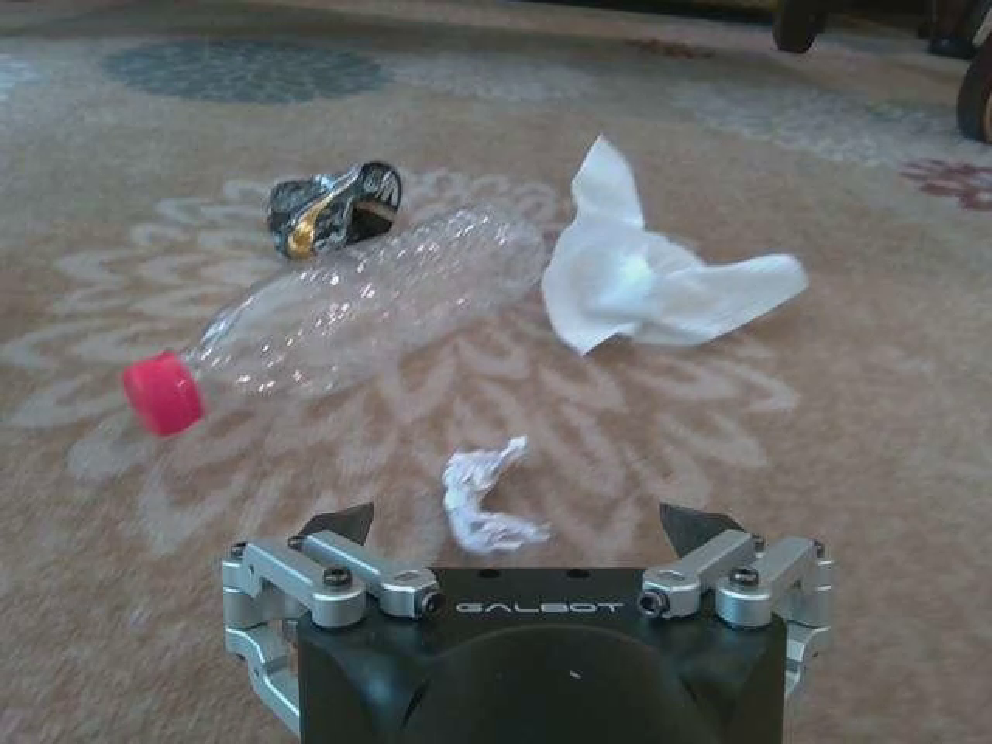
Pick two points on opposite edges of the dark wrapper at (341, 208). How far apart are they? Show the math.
True size ≈ 9.1 cm
Edges: (269, 225), (402, 195)
Apparent size = √((402 - 269)² + (225 - 195)²) = 136 px
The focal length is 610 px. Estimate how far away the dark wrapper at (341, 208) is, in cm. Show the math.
Distance from the camera = focal length × true size / apparent size = 610 × 9.1 / 136 = 40.8 cm
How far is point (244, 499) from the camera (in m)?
0.242
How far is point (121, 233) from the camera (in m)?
0.411
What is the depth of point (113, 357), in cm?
30.5
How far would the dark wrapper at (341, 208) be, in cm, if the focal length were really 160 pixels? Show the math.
Distance from the camera = focal length × true size / apparent size = 160 × 9.1 / 136 = 10.7 cm
